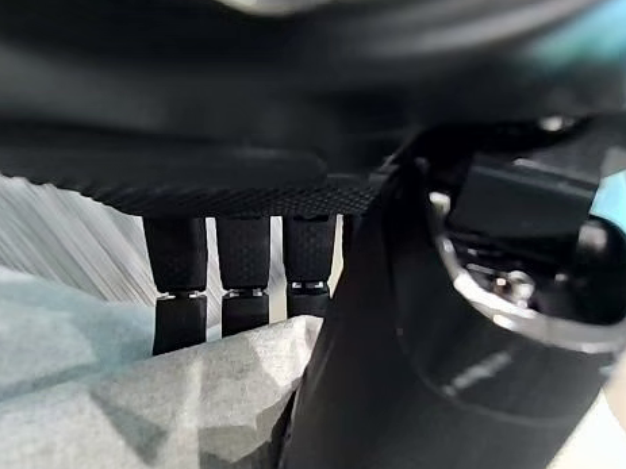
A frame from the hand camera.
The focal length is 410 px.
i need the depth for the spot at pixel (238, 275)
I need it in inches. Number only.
6

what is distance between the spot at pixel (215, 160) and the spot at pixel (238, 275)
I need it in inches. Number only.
3

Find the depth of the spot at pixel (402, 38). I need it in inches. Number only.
2

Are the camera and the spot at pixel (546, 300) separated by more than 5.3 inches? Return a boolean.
False

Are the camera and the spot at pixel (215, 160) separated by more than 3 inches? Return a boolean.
False

